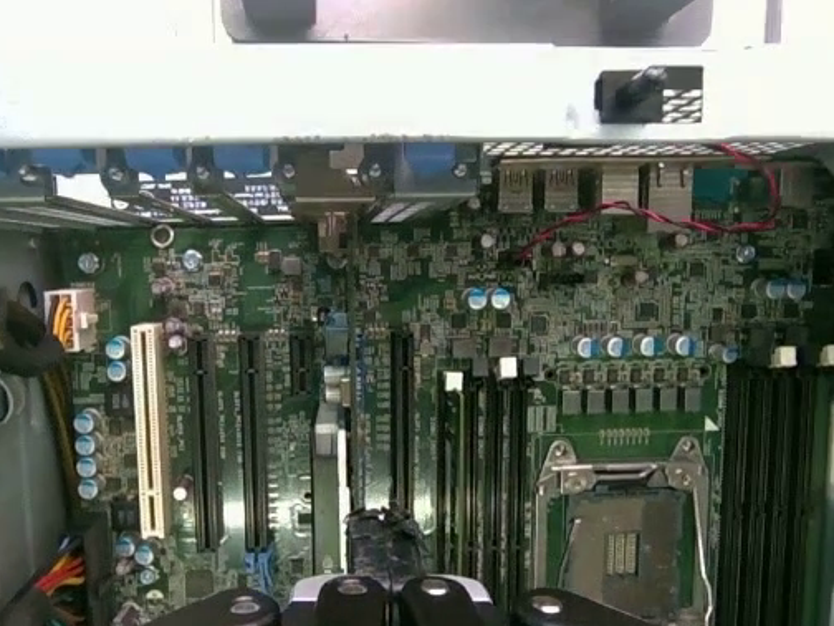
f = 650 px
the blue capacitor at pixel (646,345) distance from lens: 26.6 cm
